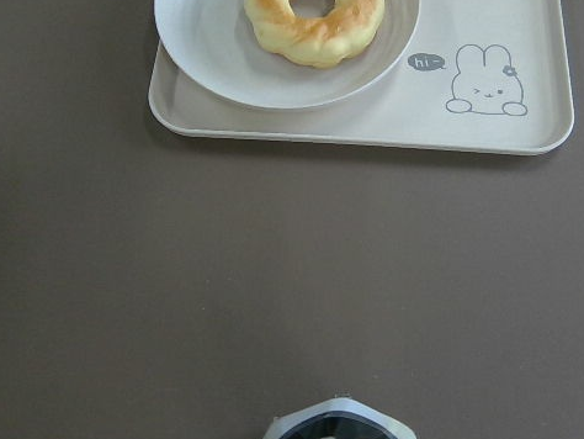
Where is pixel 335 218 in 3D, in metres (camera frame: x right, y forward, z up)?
(0.030, 0.388, 0.000)

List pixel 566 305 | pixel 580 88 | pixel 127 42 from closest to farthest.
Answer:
1. pixel 566 305
2. pixel 580 88
3. pixel 127 42

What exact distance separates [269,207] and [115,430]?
166 mm

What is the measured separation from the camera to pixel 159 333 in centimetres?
36.5

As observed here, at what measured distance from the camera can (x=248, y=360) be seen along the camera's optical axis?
1.171 feet

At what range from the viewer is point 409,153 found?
1.322 ft

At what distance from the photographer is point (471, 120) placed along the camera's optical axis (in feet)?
1.341

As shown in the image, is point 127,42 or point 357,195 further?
point 127,42

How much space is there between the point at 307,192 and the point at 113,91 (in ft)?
0.545

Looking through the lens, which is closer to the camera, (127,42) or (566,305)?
(566,305)

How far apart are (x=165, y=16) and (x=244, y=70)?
0.071 metres

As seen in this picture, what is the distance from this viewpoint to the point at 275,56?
1.412 ft

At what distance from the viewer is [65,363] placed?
362 millimetres

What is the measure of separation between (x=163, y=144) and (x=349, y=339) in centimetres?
18.9

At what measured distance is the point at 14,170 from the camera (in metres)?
0.411

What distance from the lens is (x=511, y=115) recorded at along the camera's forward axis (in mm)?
408

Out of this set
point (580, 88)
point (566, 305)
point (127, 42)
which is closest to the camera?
point (566, 305)

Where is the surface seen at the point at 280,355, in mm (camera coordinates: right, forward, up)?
(-7, 357, -84)

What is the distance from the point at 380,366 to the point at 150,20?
0.315m

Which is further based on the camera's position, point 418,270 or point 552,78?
point 552,78

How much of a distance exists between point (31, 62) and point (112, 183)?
4.97 inches

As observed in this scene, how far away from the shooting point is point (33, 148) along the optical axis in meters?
0.417

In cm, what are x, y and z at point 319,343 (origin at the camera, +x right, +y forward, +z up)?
(1.7, 35.8, -7.7)
